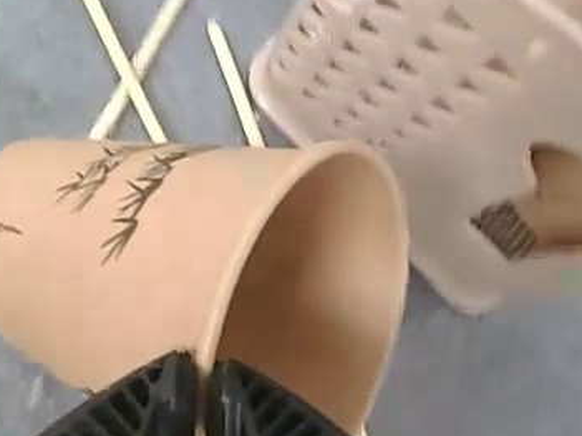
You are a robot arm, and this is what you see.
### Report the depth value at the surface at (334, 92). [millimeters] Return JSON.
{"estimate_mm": 260}

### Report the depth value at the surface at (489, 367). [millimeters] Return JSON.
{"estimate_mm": 319}

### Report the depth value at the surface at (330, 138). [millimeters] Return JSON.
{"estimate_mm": 290}

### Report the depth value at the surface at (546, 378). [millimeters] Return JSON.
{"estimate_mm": 324}

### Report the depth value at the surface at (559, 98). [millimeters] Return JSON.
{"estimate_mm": 180}

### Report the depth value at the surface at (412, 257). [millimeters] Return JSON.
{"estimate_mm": 314}

